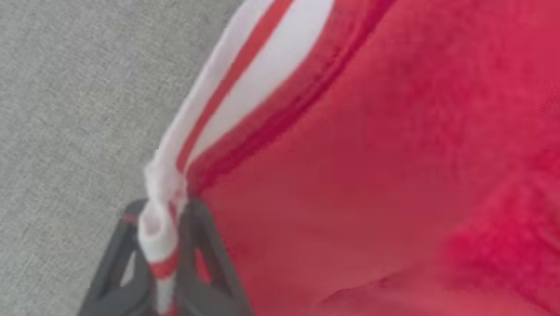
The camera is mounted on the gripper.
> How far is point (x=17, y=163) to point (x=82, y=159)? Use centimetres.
3.9 centimetres.
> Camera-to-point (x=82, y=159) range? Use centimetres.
25.2 centimetres.
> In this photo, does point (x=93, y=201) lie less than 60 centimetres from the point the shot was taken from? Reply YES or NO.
YES.
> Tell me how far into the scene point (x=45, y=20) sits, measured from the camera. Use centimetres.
26.7 centimetres.
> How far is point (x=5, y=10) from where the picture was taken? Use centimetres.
27.5 centimetres.
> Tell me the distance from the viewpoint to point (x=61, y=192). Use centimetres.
25.1 centimetres.
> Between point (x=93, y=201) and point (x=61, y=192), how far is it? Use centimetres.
1.9 centimetres.
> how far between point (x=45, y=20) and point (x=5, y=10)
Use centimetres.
3.0 centimetres.
